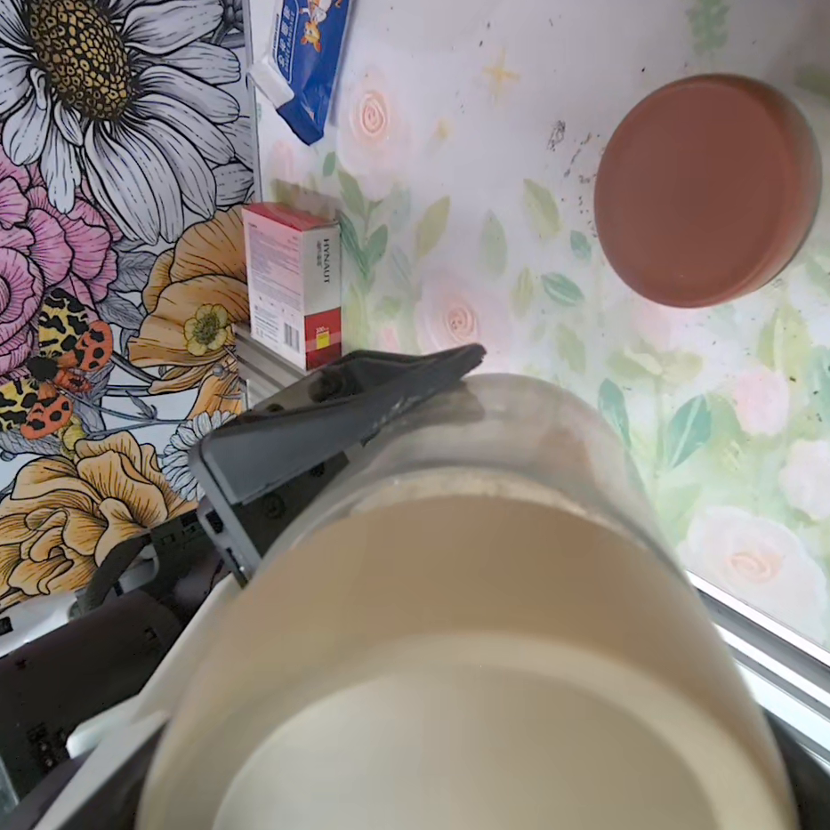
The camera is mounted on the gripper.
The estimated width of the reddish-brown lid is 8 cm.
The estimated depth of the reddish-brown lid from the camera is 22 cm.
